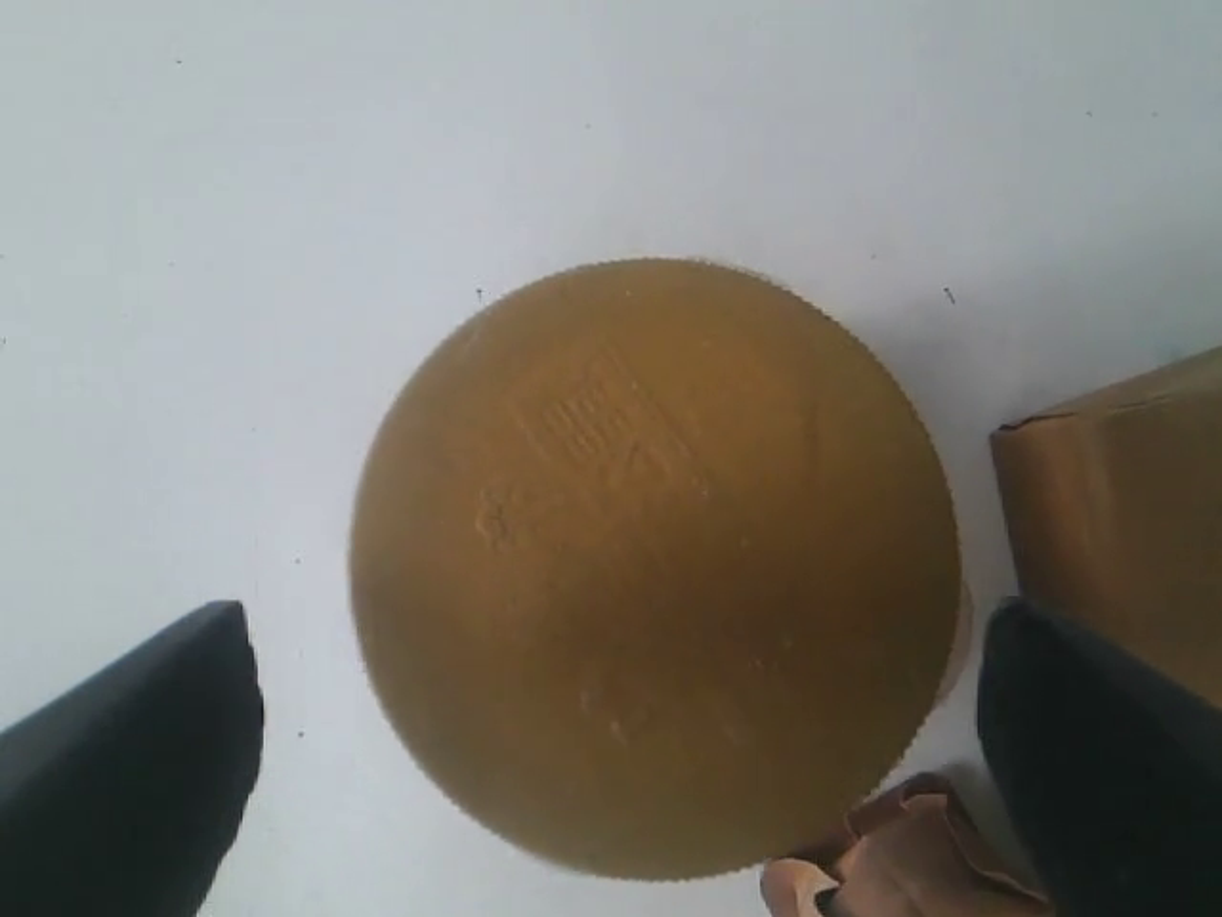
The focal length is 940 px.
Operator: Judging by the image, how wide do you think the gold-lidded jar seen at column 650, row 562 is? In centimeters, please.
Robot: 9.1 cm
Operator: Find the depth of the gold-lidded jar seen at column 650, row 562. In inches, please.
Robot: 5.5 in
